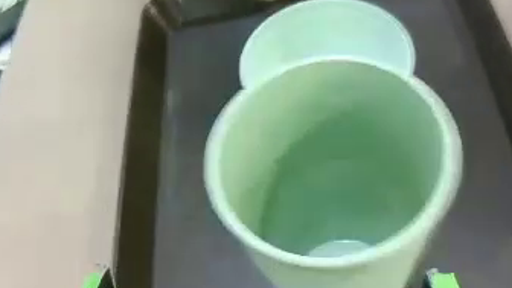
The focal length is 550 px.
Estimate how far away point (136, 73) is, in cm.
41.7
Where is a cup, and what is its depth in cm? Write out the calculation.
Location: (323, 26)
Edge pixels: (244, 46), (407, 32)
Size in the image = sqrt((407 - 244)^2 + (46 - 32)^2) = 164 px
True size: about 11.0 cm
Depth = focal length * true size / size in the image = 550 * 11.0 / 164 = 36.9 cm
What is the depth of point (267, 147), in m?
0.233
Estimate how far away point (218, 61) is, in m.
0.441
